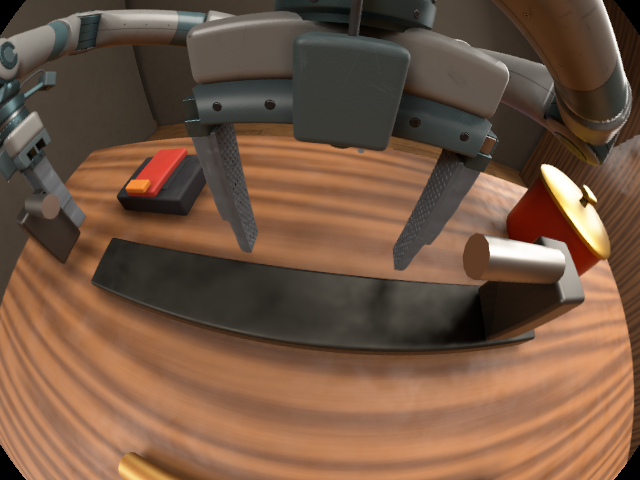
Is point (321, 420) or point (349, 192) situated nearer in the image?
point (321, 420)

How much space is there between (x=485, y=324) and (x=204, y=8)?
2530 millimetres

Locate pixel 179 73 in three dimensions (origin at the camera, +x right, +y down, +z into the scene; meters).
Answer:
(-1.418, -1.681, 1.567)

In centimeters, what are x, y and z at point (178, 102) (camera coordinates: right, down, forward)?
(-154.4, -150.0, 184.6)

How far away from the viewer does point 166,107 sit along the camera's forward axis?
1879 millimetres

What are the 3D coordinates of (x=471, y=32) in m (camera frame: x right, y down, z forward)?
(1.252, -1.715, 1.021)

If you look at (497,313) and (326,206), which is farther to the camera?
(326,206)

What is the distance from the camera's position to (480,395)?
0.161 meters

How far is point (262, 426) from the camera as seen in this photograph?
0.148 m

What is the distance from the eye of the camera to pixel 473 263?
0.106m

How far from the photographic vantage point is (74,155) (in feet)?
3.272

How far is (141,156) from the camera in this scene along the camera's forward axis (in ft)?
1.195

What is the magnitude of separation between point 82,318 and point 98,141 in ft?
7.277

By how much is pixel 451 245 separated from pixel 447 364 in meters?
0.155

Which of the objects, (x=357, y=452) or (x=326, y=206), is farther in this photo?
(x=326, y=206)

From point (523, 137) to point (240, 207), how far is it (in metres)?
2.977

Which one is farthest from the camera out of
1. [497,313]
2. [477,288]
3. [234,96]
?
[477,288]

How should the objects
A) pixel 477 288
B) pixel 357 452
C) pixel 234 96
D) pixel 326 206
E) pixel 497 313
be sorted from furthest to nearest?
pixel 326 206 > pixel 477 288 > pixel 497 313 > pixel 357 452 > pixel 234 96

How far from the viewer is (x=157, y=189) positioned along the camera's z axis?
24.5 centimetres

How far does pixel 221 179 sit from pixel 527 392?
388mm

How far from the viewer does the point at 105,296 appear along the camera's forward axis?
196 mm

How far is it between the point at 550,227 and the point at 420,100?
31.0cm

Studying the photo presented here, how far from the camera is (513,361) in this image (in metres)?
0.178
